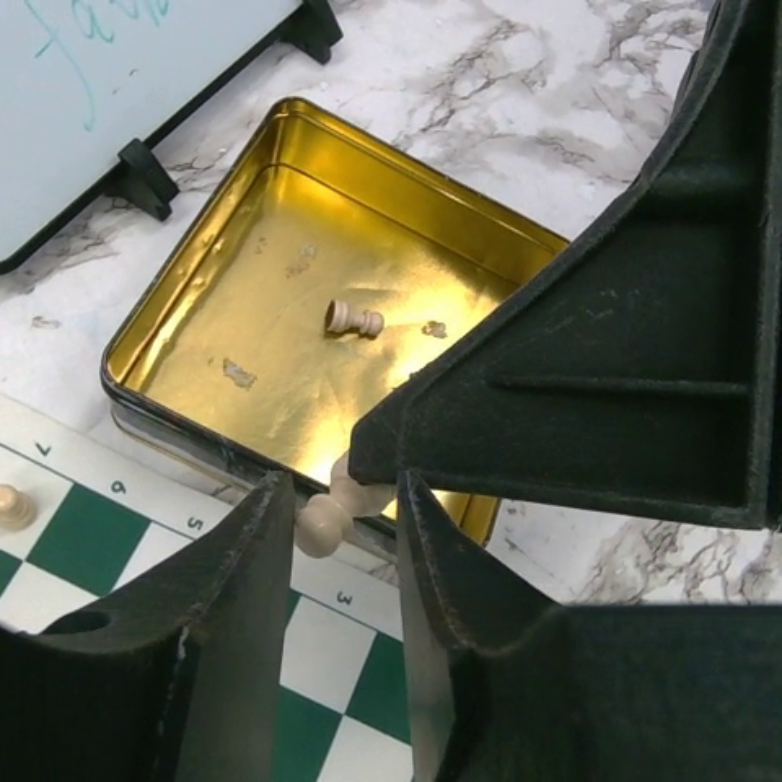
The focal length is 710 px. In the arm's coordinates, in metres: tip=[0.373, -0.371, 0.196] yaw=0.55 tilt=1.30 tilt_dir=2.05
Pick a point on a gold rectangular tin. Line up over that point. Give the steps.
Gold rectangular tin: at (334, 220)
Spot straight below the gripper: (258, 603)
Offset right in the picture ≈ 0.028 m
Offset up in the picture ≈ 0.197 m
Picture right, in the arm's axes = (cos(yaw), sin(yaw)) = (cos(0.55), sin(0.55)) = (0.853, 0.523)
Picture up, in the arm's axes = (-sin(yaw), cos(yaw)) = (-0.523, 0.853)
Move = offset right × picture right + offset up × picture up = 0.028 × (0.853, 0.523) + 0.197 × (-0.523, 0.853) = (-0.079, 0.183) m
Goal = tip + move = (0.373, -0.371) + (-0.079, 0.183) = (0.294, -0.188) m
Length of the move = √((-0.079)² + 0.183²) = 0.199 m
Lined up to begin with (within 0.02 m)? 0.199 ≥ 0.02, so no
